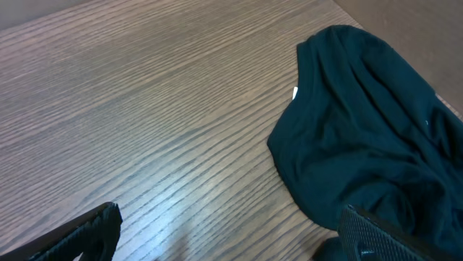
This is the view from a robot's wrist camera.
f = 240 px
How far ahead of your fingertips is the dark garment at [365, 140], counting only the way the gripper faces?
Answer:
~6.8 in.
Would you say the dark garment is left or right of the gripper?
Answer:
Right.
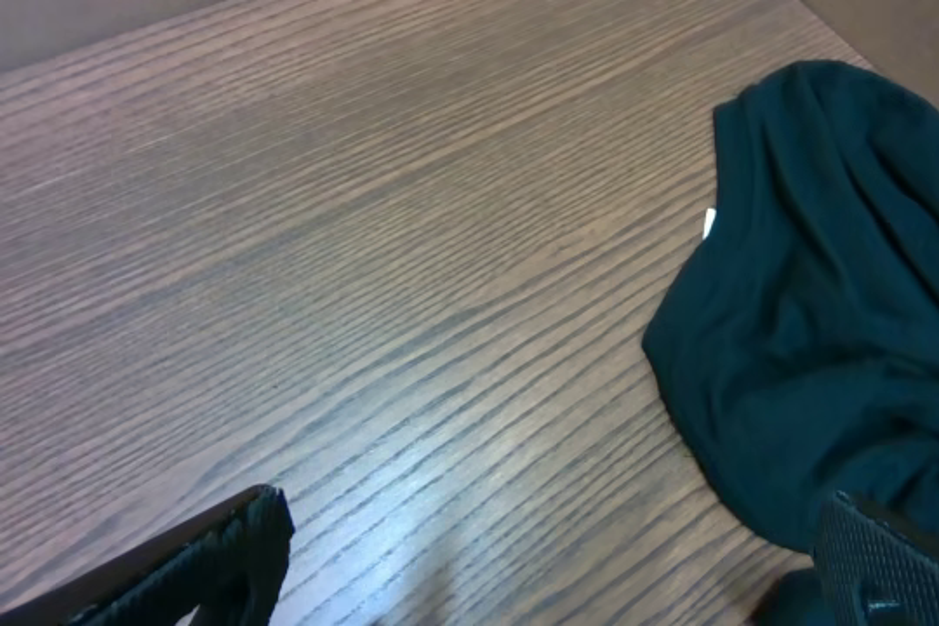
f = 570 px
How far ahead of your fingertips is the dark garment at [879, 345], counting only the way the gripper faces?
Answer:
~6.7 in.
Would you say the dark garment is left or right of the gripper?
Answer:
Right.
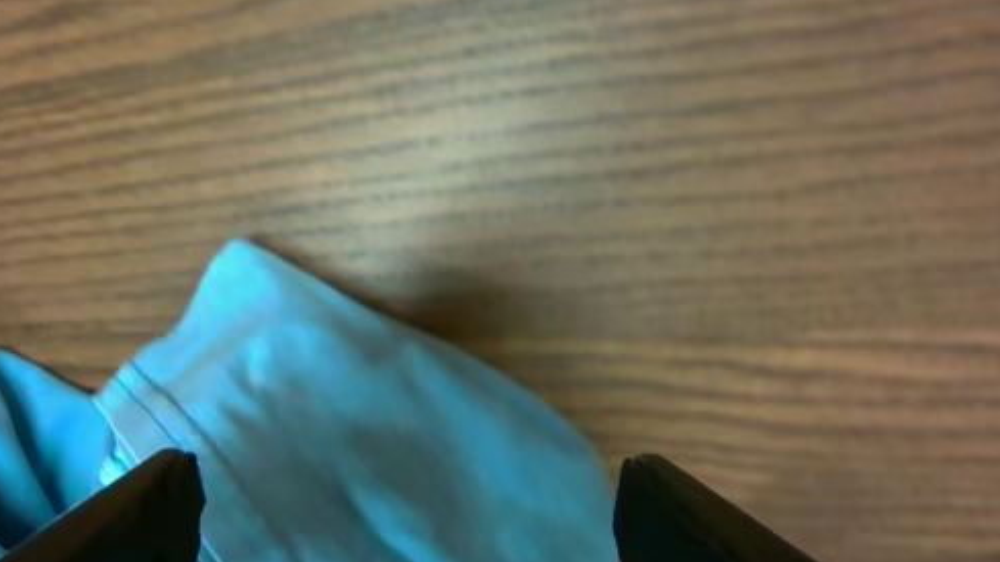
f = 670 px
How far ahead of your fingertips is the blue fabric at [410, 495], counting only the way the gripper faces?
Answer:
~2.3 in.
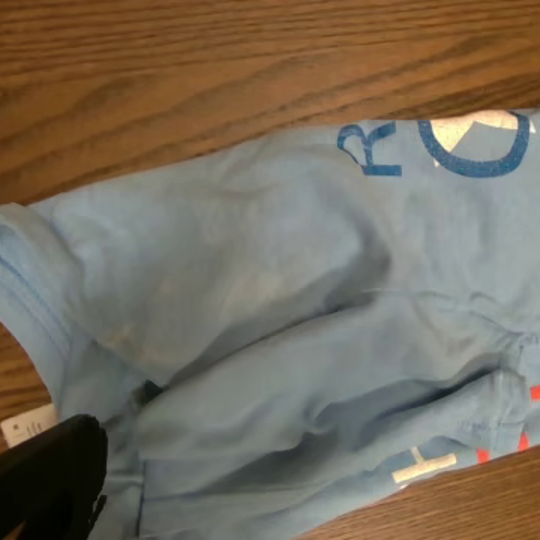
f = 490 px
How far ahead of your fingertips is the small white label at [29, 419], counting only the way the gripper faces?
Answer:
~3.9 in.
